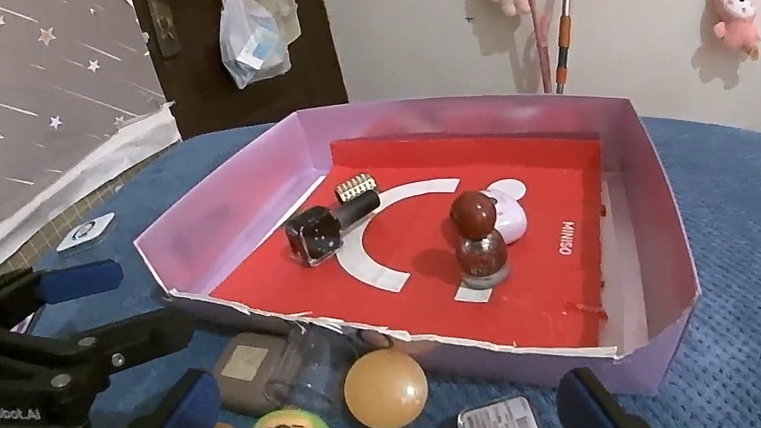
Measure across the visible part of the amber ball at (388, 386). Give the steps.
Physical span ≈ 3.9 cm
Edge pixels: (348, 370), (426, 402)
Span in the image = √((426 - 348)² + (402 - 370)²) = 84 px
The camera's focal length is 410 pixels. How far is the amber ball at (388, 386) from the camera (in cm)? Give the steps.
Distance from the camera = focal length × physical span / span in the image = 410 × 3.9 / 84 = 19.0 cm
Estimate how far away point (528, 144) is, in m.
0.320
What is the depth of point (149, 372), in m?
0.242
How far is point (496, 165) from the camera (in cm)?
34.2
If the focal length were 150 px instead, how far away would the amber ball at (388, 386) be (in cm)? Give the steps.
Distance from the camera = focal length × physical span / span in the image = 150 × 3.9 / 84 = 7.0 cm
